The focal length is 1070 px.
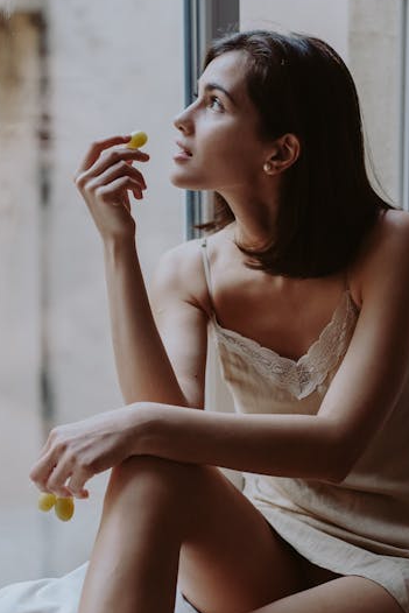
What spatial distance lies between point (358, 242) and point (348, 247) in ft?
0.05

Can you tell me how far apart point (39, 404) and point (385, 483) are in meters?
0.64

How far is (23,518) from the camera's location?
6.20 feet

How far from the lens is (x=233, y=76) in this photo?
1480 mm

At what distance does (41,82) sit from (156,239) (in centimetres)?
39

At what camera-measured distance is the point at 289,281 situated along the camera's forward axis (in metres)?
1.60

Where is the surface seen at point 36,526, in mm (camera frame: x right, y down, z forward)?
(-296, 388, 1913)

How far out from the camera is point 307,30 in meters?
2.13

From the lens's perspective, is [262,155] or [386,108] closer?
[262,155]

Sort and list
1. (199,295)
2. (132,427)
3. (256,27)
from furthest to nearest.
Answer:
(256,27), (199,295), (132,427)

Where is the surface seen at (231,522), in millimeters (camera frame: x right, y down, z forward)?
(35, 282, 1414)

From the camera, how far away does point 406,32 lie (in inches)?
93.1

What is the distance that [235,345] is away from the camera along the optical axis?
160 cm

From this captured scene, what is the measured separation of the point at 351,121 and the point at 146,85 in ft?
1.80

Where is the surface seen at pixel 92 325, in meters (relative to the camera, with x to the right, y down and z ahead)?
(-0.20, 0.03, 1.92)

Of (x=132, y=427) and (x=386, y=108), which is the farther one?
(x=386, y=108)

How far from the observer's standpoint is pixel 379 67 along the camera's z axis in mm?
2340

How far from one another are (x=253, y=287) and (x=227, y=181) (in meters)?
0.18

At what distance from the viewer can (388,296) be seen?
146cm

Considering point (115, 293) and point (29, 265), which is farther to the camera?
point (29, 265)

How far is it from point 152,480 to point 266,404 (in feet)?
1.07

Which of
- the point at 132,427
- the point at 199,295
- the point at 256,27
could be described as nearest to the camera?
the point at 132,427

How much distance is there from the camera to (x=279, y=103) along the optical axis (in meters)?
1.47
